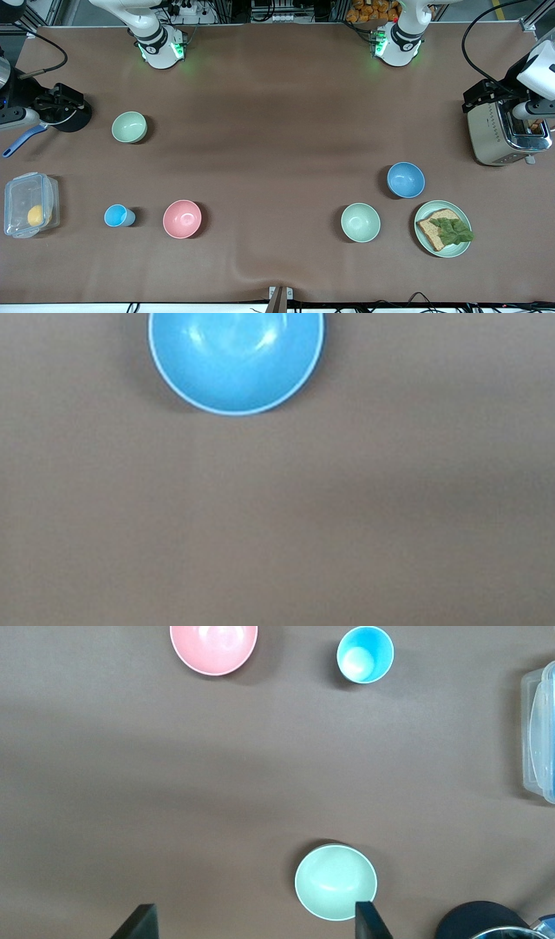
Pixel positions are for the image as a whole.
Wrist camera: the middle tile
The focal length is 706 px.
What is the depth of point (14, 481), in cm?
62.1
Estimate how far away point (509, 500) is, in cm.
62.1
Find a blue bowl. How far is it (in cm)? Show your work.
Location: (236, 327)
Opposite edges: (150, 327), (325, 327)
Apparent size = 325 − 150 = 175 px
Actual size ≈ 13.8 cm
Distance from the camera = focal length × actual size / apparent size = 706 × 13.8 / 175 = 55.7 cm
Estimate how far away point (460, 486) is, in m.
0.62
